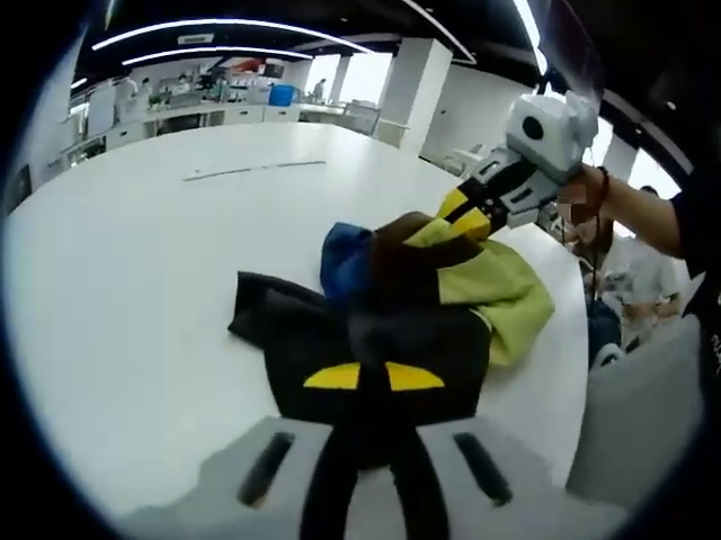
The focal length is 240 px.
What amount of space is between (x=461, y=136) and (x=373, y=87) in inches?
89.52

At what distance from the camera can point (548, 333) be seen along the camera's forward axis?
0.214 metres

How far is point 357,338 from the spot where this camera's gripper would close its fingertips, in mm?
14

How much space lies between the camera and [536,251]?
0.412 metres

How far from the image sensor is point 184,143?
0.444m

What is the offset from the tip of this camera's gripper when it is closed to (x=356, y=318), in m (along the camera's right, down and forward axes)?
(-0.006, -0.018, 0.020)

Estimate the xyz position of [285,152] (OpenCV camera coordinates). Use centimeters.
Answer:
(-19.5, -26.2, 47.6)

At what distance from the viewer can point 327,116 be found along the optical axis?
8.824 ft

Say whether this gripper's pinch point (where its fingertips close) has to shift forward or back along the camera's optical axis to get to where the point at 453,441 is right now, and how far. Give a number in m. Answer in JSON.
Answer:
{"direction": "back", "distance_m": 0.071}

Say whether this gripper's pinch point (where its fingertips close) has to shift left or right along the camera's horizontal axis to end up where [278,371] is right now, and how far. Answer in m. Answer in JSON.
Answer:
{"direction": "left", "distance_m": 0.050}

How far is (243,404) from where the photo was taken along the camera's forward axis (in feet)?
0.337

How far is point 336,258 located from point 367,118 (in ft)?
9.058

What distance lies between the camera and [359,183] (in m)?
0.409

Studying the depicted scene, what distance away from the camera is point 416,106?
3481mm

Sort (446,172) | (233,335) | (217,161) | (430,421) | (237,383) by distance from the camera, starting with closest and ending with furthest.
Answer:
(430,421) < (237,383) < (233,335) < (217,161) < (446,172)

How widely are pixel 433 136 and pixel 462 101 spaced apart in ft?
3.510

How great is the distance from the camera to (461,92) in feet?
12.171

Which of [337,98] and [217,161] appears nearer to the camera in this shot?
[217,161]

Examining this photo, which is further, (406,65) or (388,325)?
(406,65)

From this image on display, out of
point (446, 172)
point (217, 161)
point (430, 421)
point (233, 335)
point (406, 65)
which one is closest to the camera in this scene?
point (430, 421)

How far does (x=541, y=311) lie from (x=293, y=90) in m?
2.826

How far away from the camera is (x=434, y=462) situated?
4.6 centimetres

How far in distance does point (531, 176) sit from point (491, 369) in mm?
184

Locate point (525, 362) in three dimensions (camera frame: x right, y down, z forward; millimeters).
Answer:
(144, 90, 174)

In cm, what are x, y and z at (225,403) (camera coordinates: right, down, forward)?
(-8.1, 7.7, 9.9)

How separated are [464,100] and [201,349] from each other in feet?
17.829

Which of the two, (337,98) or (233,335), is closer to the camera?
(233,335)
